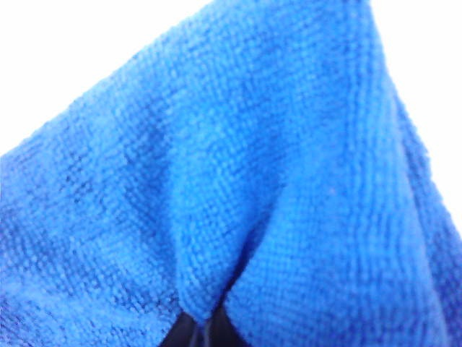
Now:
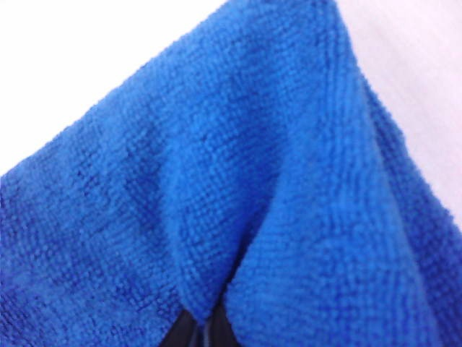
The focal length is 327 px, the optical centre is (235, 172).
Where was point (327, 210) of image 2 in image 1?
moved
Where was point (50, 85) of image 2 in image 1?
out of view
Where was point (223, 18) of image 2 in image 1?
moved
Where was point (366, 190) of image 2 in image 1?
moved
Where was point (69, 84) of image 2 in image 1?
out of view
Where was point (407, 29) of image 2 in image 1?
out of view
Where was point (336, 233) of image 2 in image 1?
moved
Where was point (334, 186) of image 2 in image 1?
moved
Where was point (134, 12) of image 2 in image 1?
out of view
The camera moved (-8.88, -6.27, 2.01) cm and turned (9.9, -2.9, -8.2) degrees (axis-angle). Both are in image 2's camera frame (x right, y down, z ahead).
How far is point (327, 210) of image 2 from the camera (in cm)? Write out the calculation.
Match in image 1: it moved, so can't triangulate
Depth: about 8.0 cm
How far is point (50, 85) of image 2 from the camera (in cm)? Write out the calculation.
Match in image 1: out of view, so can't triangulate
Depth: about 12.2 cm
